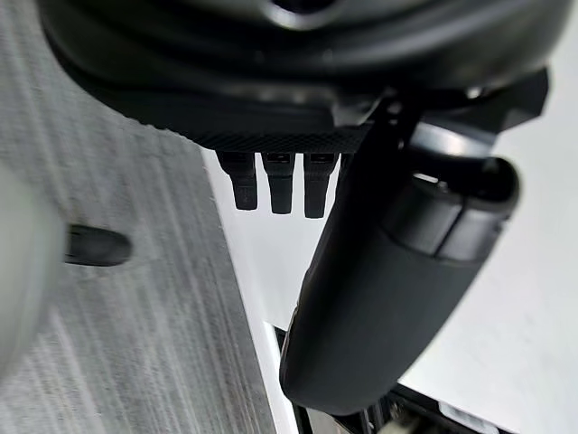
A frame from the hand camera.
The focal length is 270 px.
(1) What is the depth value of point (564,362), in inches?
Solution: 7.7
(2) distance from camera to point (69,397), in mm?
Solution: 483
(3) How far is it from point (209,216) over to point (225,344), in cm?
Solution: 31.4
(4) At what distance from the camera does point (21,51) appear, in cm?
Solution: 44.6
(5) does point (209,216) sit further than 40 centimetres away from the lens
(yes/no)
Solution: yes
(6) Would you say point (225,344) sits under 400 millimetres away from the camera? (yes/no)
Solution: no
